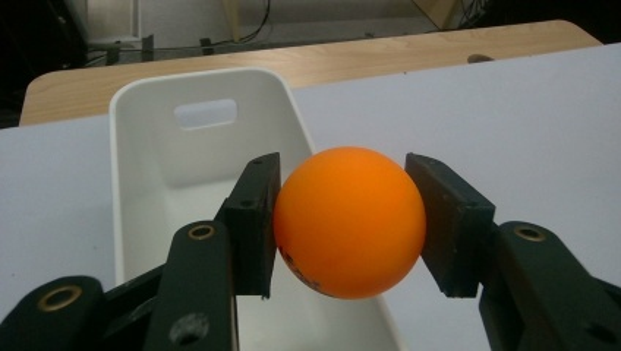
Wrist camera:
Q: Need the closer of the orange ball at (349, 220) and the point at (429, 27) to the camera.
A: the orange ball at (349, 220)
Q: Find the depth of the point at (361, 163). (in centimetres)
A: ~8.8 centimeters
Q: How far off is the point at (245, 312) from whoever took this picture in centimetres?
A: ~20.8 centimeters
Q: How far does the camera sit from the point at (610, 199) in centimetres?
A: ~29.7 centimeters
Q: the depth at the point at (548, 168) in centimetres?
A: ~31.2 centimeters
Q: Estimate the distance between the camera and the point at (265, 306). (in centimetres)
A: ~21.1 centimeters
